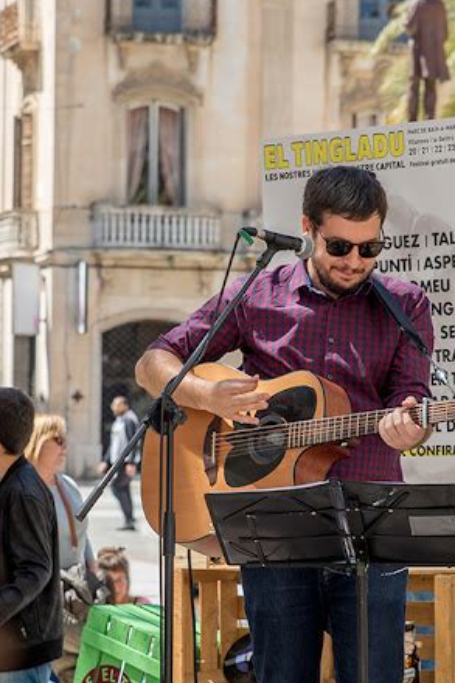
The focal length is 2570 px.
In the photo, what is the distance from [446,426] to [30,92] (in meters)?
47.0

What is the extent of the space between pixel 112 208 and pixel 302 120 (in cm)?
475

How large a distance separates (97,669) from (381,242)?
13.5 feet

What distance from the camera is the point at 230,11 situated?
55.2m

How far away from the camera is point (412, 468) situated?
29.9 feet

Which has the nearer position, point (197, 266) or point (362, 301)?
point (362, 301)

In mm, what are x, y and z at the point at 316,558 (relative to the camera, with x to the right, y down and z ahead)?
(217, 531, 6307)

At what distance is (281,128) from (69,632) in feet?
144

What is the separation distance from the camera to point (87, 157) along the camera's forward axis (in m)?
53.7

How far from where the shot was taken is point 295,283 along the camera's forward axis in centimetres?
703

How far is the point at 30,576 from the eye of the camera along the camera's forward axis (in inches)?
317

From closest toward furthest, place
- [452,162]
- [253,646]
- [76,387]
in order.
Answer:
[253,646], [452,162], [76,387]

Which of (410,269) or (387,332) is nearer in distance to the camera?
(387,332)

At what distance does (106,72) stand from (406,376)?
4785 centimetres

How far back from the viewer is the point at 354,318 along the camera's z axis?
22.6 ft

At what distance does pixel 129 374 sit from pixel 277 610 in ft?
156

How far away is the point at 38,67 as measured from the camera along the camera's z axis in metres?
54.8

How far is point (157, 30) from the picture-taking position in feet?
180

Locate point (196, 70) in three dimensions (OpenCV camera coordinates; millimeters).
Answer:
(-661, -5766, 54878)

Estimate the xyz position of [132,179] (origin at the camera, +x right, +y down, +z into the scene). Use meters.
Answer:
(-2.00, -3.43, 54.50)

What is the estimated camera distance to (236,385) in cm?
687

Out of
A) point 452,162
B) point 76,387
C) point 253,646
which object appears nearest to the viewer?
point 253,646

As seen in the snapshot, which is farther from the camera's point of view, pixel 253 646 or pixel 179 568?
pixel 179 568
